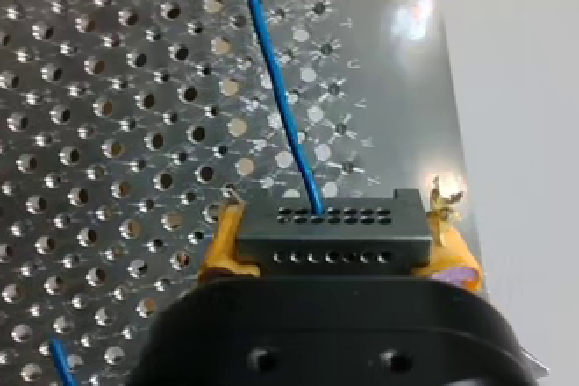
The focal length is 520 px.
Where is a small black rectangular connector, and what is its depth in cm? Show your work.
Pixel: (367, 239)
Edge pixels: (239, 232), (428, 232)
Size in the image = 428 - 239 = 189 px
Real size ~ 4.2 cm
Depth = focal length * real size / size in the image = 520 * 4.2 / 189 = 11.6 cm
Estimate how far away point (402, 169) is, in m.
0.272
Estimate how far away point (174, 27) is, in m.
0.257
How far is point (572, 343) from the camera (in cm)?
30.1
